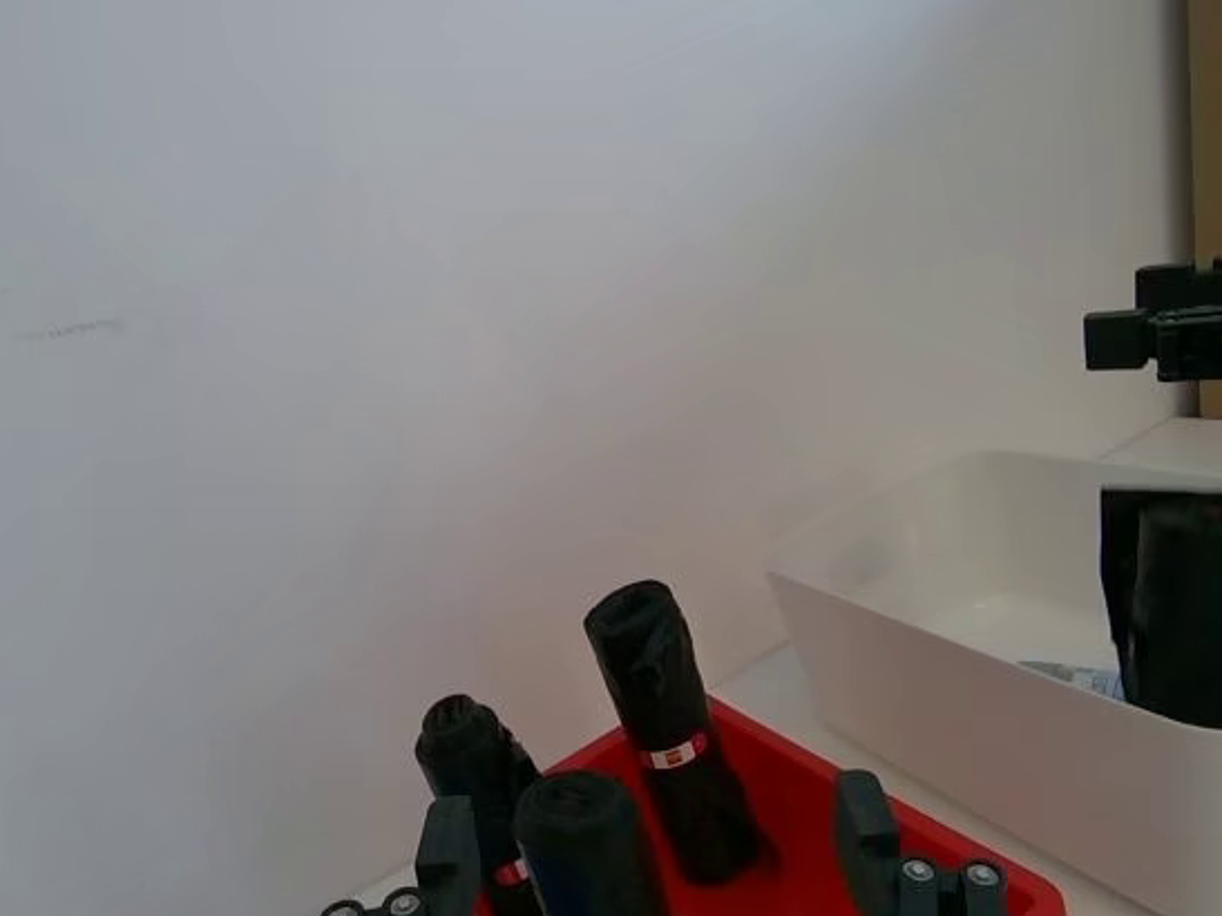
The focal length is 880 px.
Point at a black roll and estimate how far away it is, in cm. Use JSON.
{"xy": [637, 626], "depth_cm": 39.6}
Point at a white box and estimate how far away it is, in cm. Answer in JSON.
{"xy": [959, 575], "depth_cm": 61.2}
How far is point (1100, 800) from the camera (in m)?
0.358
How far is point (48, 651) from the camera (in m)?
0.432
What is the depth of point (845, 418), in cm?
65.5
